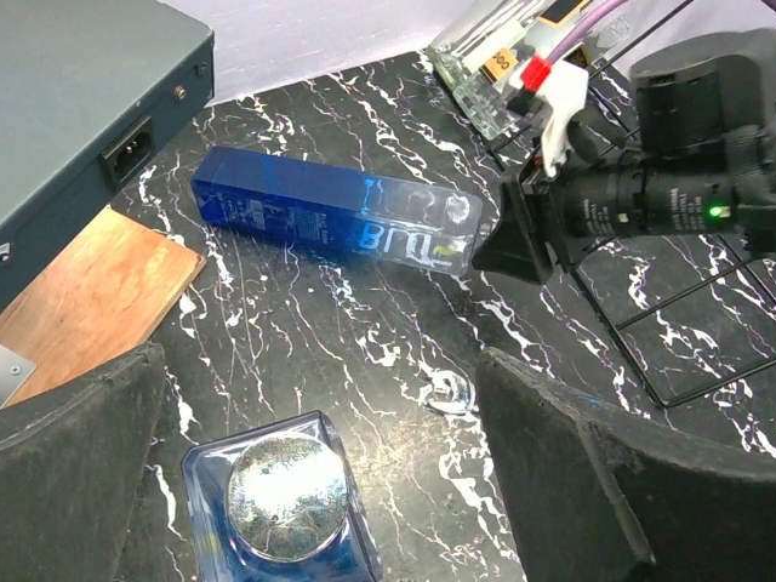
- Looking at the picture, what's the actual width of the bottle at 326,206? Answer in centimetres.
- About 8.2cm across.
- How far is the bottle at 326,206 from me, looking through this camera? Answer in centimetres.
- 50.2cm from the camera.
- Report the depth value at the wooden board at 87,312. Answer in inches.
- 19.0in from the camera.
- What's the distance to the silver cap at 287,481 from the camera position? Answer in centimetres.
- About 14.0cm.
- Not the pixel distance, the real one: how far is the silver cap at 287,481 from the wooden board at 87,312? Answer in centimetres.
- They're about 40.4cm apart.
